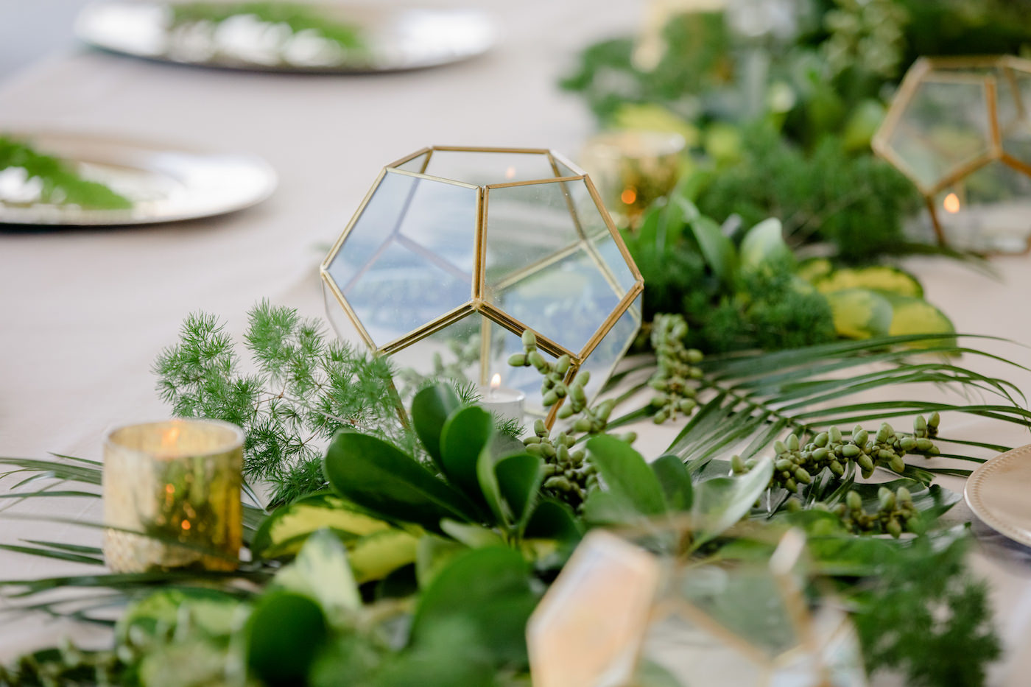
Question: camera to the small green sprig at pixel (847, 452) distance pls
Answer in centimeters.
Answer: 69.8 centimeters from the camera.

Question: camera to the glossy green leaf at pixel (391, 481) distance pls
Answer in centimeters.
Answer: 62.0 centimeters from the camera.

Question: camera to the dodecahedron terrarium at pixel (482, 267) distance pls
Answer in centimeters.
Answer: 70.0 centimeters from the camera.

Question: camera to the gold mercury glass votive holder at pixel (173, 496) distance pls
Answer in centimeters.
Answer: 60.4 centimeters from the camera.

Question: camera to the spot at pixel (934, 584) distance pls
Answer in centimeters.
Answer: 56.3 centimeters from the camera.

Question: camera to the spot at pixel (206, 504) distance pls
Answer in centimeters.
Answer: 61.0 centimeters from the camera.

